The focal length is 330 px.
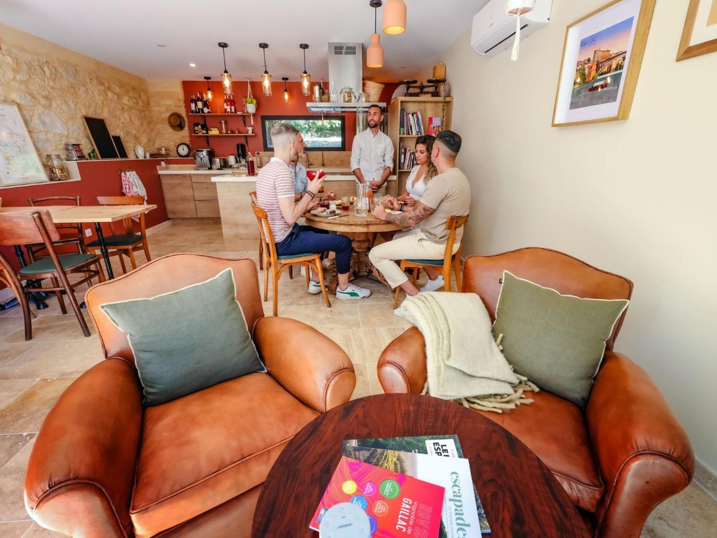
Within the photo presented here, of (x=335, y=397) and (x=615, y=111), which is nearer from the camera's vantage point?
(x=335, y=397)

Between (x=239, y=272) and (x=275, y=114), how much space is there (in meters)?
5.94

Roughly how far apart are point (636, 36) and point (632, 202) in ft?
2.48

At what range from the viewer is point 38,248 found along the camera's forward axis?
10.3 feet

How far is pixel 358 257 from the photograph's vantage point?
3.29 metres

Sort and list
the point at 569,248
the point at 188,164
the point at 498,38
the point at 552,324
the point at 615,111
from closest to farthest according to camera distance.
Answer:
the point at 552,324, the point at 615,111, the point at 569,248, the point at 498,38, the point at 188,164

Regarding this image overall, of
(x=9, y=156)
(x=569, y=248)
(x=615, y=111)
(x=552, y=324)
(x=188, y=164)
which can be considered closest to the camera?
(x=552, y=324)

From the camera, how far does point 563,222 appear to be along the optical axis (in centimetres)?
211

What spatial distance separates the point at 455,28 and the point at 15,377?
4818mm

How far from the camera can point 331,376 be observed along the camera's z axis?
3.52ft

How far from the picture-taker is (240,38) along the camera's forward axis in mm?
3929

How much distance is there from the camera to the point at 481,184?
334cm

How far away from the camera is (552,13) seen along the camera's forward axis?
2184 mm

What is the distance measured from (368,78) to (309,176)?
347 cm

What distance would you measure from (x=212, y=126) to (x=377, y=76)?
333 cm

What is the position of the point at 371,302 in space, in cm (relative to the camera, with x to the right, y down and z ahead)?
(11, 30, 286)

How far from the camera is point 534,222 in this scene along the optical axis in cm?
244

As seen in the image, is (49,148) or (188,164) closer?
(49,148)

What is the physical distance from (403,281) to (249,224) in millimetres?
2657

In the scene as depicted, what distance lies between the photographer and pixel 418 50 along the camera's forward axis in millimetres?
4393

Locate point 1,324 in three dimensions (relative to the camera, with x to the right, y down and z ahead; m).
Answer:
(-2.84, 0.44, 2.58)

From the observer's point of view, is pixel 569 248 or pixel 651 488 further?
pixel 569 248

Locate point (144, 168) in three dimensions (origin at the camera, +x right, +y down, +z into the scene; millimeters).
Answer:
(-3618, -1706, 5501)
